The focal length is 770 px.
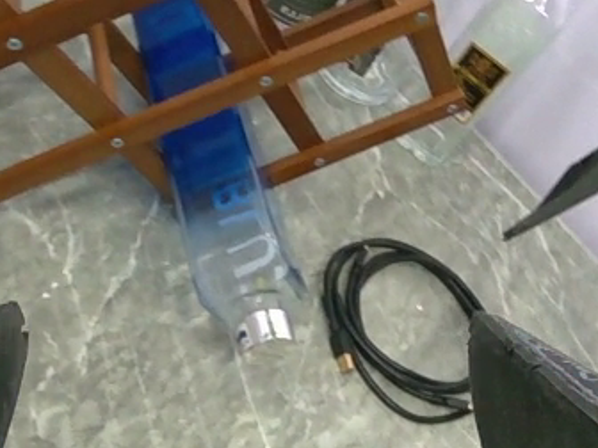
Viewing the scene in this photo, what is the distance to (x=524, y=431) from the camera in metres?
0.115

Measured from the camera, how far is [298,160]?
569 millimetres

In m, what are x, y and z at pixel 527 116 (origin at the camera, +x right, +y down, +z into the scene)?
(0.256, -0.121, 0.874)

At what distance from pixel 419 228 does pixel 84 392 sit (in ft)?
1.177

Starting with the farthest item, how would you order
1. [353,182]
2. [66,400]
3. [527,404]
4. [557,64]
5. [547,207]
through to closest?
[557,64], [353,182], [66,400], [547,207], [527,404]

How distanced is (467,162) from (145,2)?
0.483 m

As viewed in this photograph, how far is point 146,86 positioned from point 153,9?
0.192ft

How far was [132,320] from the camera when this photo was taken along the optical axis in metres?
0.520

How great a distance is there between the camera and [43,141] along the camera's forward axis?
1.895 feet

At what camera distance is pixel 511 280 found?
0.732m

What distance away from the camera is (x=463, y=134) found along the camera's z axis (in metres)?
0.756

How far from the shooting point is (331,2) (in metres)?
0.750

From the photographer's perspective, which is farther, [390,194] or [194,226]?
[390,194]

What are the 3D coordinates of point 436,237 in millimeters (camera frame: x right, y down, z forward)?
(127, 13, 720)

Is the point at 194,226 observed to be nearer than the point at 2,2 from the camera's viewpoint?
No

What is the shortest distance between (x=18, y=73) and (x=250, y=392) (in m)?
0.312

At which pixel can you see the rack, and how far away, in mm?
(6,18), 404 mm

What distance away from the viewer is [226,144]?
51.8 cm
